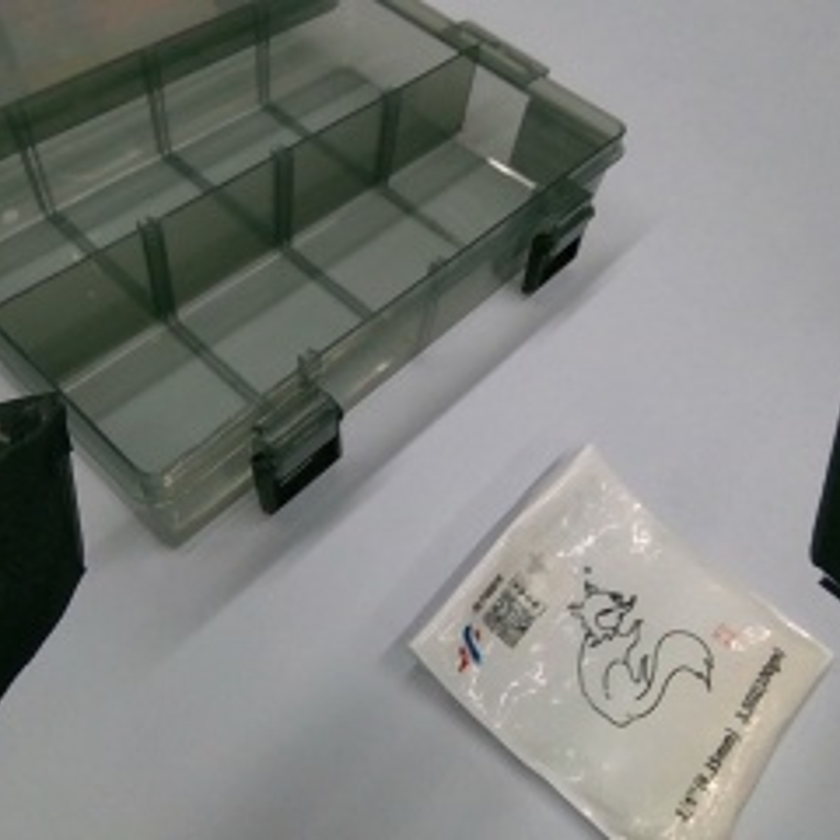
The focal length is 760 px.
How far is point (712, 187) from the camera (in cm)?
31.1
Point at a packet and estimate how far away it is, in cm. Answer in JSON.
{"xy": [621, 659], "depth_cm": 19.0}
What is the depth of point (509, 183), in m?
0.293
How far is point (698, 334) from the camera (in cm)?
26.3
